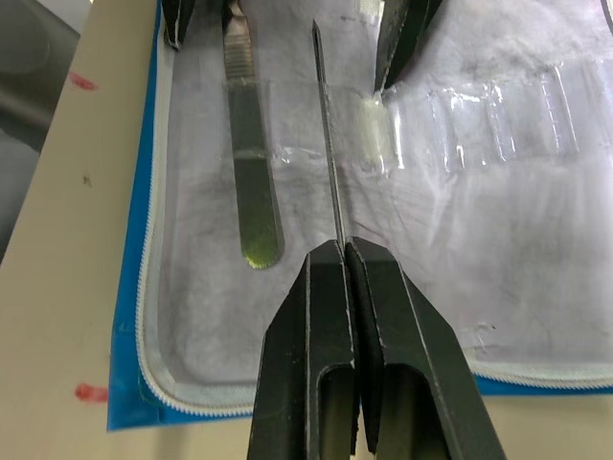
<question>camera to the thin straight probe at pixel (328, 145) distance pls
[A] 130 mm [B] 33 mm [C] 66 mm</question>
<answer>[A]</answer>
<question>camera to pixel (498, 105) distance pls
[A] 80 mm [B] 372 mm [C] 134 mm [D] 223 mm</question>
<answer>[C]</answer>
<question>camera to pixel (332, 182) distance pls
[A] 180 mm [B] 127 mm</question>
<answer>[B]</answer>
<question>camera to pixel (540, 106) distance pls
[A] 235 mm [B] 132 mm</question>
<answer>[B]</answer>
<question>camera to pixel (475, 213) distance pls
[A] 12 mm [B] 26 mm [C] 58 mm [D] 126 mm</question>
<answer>[D]</answer>
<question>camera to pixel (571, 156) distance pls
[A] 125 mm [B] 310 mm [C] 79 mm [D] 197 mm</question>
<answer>[A]</answer>
